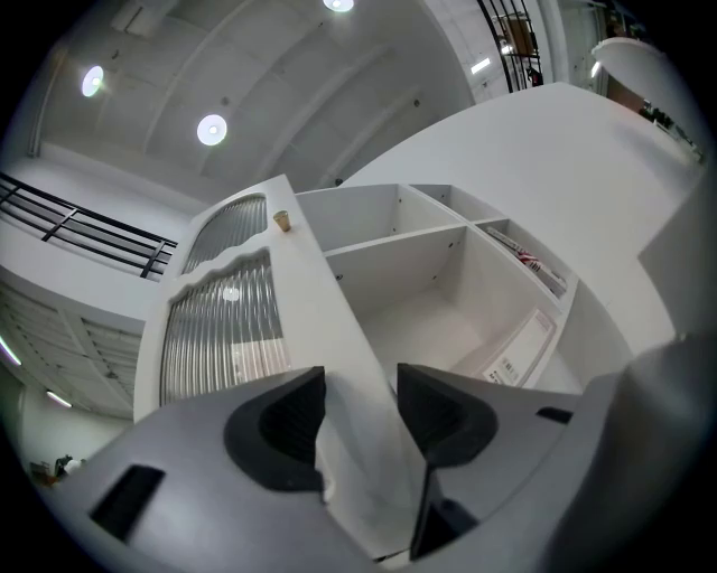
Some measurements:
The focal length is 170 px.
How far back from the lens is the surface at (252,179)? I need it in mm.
From where the picture was taken, the surface at (252,179) is about 3094 millimeters away.
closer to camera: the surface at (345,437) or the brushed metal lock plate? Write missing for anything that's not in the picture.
missing
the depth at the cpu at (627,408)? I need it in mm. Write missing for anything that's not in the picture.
missing
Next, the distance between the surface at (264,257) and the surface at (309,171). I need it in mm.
The straight-line distance between the surface at (264,257) and the surface at (309,171) is 4595 millimeters.
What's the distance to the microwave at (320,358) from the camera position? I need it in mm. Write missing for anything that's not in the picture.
missing
